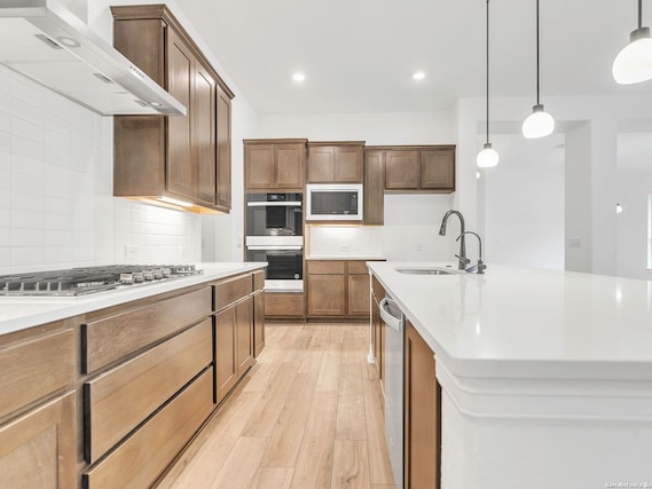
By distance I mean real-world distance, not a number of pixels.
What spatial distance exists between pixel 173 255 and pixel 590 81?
4856 millimetres

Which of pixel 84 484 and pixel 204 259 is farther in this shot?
pixel 204 259

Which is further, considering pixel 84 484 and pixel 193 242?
pixel 193 242

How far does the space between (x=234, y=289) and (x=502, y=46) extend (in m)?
3.34

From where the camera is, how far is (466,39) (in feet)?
9.56

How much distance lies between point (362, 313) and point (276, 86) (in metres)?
3.00

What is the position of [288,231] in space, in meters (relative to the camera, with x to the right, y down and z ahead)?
(-0.47, -0.16, 4.02)

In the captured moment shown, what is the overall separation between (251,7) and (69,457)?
3.02 meters

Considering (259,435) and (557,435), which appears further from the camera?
(259,435)

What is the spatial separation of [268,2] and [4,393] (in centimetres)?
290

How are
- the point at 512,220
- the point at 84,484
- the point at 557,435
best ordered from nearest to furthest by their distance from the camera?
the point at 557,435
the point at 84,484
the point at 512,220

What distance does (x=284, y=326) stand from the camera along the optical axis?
394 cm

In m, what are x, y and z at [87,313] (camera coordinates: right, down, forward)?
(-0.71, 0.20, 0.96)

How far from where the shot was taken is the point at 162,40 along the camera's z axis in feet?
5.99

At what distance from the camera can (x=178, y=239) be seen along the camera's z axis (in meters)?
2.56

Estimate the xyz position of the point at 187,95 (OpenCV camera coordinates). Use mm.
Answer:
(-894, -965, 2077)

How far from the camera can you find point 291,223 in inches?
158

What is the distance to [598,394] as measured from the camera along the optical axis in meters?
0.42

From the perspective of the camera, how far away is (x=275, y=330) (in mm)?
3788

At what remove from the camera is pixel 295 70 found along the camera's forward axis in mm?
3498

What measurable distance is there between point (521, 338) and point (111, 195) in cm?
215

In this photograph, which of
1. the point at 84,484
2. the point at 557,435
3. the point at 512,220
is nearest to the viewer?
the point at 557,435

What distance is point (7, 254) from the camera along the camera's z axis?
134cm
